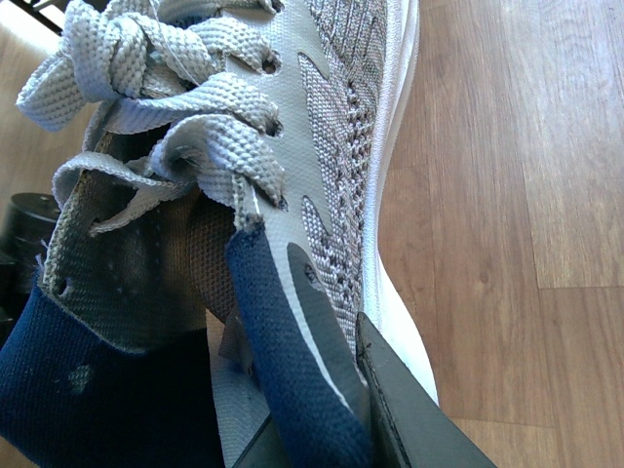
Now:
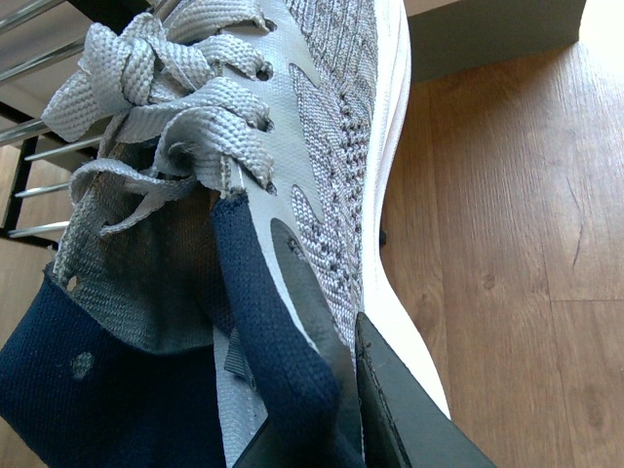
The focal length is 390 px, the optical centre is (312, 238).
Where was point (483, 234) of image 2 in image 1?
[475, 229]
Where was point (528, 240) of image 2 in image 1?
[521, 234]
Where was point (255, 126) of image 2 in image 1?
moved
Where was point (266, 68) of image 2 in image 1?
moved
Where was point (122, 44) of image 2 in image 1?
moved
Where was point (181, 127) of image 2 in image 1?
moved
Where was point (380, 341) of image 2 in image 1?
on the gripper
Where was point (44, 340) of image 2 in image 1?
moved
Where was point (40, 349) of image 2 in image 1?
moved
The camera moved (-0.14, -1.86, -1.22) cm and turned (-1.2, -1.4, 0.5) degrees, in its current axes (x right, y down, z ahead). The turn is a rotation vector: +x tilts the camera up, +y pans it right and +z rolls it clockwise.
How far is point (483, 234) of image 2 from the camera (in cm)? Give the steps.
Same point in image 1: (475, 229)
Lens distortion: small
With the camera's turn undone = (475, 229) rotated by (1.2, 1.4, -0.5) degrees = (486, 219)
Parallax in y = 219 - 234 = -15 px
Pixels from centre = 219 - 238 = -19 px
Depth = (focal length · move down - pixels from centre · move ahead) / parallax = (390 · (-1.86) - (-19) · (-1.22)) / (-15) = (-725.4 - 23.18) / (-15) = -748.58 / (-15) = 49.9 cm
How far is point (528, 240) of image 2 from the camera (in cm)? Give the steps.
Same point in image 1: (521, 234)
Lens distortion: small
With the camera's turn undone = (521, 234) rotated by (1.2, 1.4, -0.5) degrees = (533, 224)
Parallax in y = 224 - 240 = -16 px
Pixels from centre = 224 - 238 = -14 px
Depth = (focal length · move down - pixels from centre · move ahead) / parallax = (390 · (-1.86) - (-14) · (-1.22)) / (-16) = (-725.4 - 17.08) / (-16) = -742.48 / (-16) = 46.4 cm
